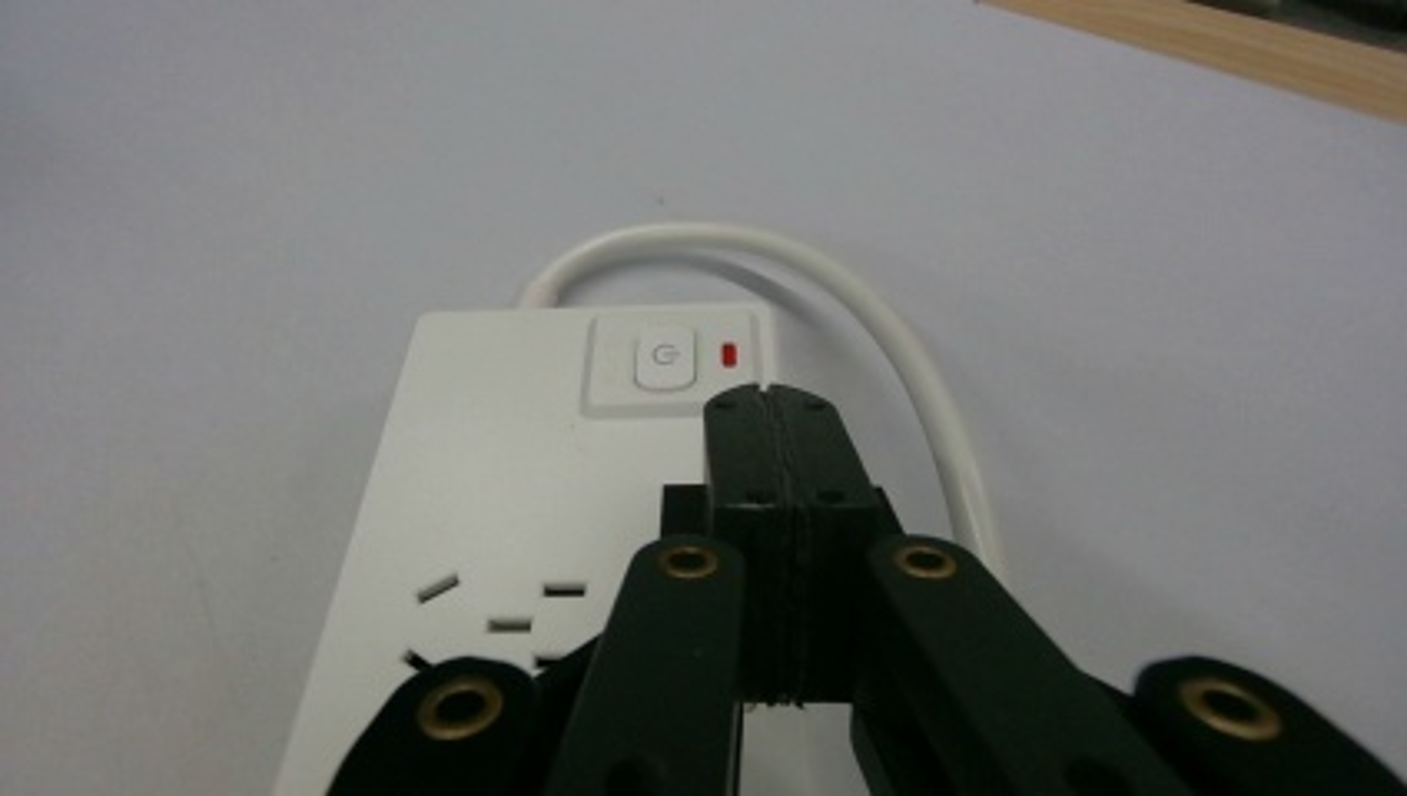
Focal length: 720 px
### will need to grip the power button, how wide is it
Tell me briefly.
The power button has a width of 13 millimetres.

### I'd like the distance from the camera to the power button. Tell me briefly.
The range from the camera to the power button is 154 millimetres.

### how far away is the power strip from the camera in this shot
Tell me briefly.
In this image, the depth of the power strip is roughly 150 millimetres.

